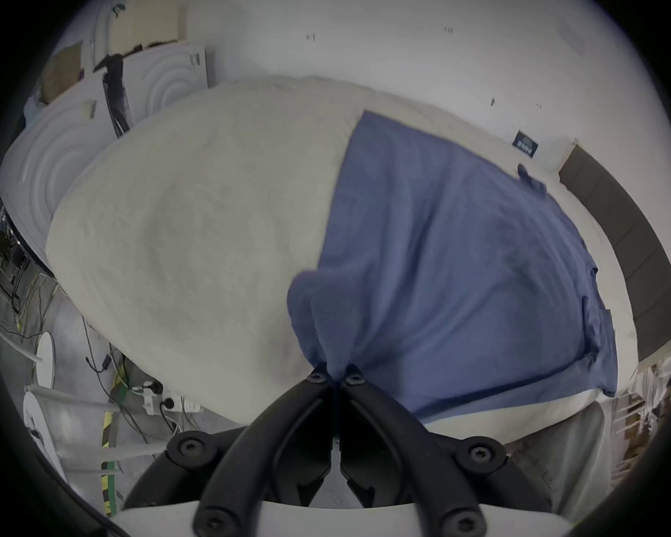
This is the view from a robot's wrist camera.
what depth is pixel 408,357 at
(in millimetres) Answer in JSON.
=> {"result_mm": 137}
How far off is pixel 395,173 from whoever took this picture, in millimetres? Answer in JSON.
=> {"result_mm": 242}
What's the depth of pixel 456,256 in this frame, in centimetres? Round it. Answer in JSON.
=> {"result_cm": 19}
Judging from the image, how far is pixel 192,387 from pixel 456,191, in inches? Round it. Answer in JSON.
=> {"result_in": 14}
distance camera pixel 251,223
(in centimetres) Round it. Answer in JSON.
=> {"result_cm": 17}
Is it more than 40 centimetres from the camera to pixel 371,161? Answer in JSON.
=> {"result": false}
